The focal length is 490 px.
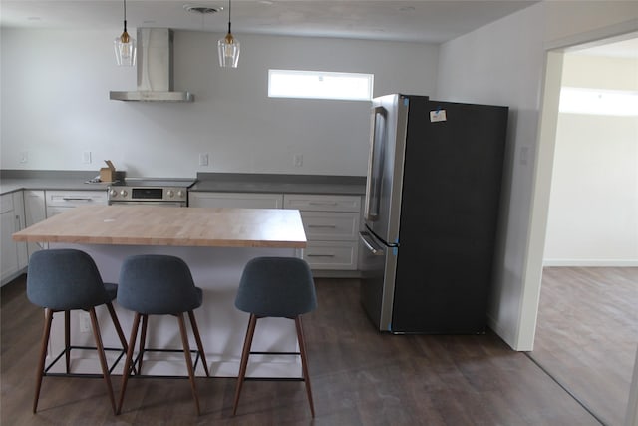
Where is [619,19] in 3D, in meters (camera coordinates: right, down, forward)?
(1.52, -0.98, 2.47)

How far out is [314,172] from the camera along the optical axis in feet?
17.2

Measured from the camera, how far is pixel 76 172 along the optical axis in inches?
198

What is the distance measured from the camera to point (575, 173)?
5.48 m

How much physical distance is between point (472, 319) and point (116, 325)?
2.45 meters

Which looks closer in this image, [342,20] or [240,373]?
[240,373]

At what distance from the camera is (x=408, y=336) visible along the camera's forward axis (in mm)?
3604

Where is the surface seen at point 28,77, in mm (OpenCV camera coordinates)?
(-2874, -1341, 4836)

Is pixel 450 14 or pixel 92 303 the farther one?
pixel 450 14

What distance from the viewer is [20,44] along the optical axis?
188 inches

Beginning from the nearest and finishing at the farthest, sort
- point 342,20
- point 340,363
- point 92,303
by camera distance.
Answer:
1. point 92,303
2. point 340,363
3. point 342,20

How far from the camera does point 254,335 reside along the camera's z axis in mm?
2885

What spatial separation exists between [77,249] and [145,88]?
2.59 m

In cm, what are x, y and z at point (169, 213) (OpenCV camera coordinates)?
(-94, 0, 310)

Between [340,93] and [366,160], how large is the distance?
0.75 meters

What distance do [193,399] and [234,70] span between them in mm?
3403

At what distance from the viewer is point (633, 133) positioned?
18.0 ft

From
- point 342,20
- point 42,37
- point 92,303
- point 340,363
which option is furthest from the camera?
point 42,37

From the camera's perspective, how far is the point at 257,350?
114 inches

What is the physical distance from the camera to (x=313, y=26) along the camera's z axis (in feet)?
14.2

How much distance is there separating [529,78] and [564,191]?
2676mm

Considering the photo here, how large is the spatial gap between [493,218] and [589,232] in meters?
2.82
